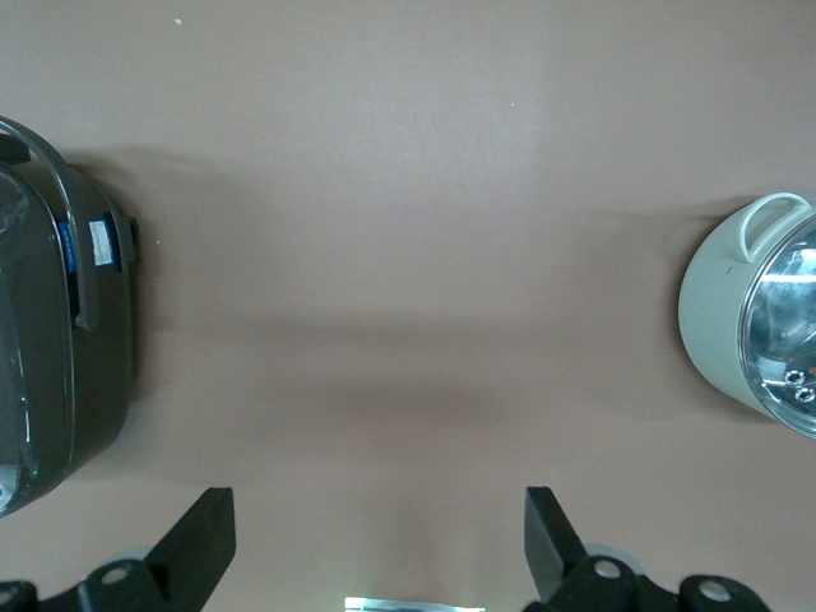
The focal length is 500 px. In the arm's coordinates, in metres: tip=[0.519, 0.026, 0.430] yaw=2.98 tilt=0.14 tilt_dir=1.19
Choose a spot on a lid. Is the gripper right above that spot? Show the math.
Lid: at (35, 318)
Going straight down, the gripper lands at: (414, 281)
Offset right in the image: about -0.319 m
Offset up in the image: about 0.004 m
Image right, in the arm's axes = (cos(yaw), sin(yaw)) = (cos(2.98), sin(2.98)) = (-0.987, 0.161)
Image up, in the arm's axes = (-sin(yaw), cos(yaw)) = (-0.161, -0.987)
Move = offset right * image right + offset up * image up = -0.319 * (-0.987, 0.161) + 0.004 * (-0.161, -0.987) = (0.314, -0.055) m
Goal = tip + move = (0.519, 0.026) + (0.314, -0.055) = (0.833, -0.029) m
Distance to move = sqrt(0.314^2 + (-0.055)^2) = 0.319 m
Lined up (within 0.02 m)? 0.319 >= 0.02, so no
